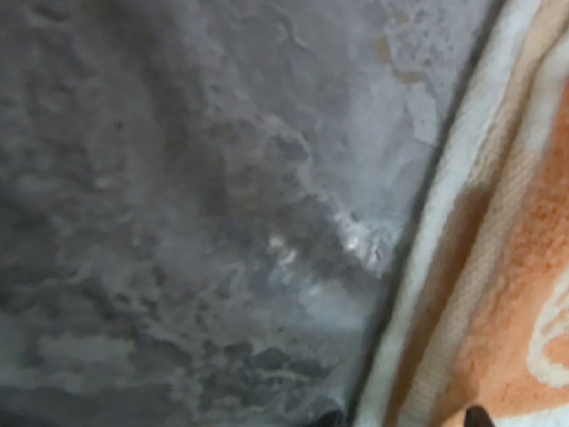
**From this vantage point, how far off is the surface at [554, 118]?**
72 mm

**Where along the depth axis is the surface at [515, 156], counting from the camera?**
75 mm

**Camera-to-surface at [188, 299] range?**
72 mm

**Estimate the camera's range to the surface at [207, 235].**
68 mm

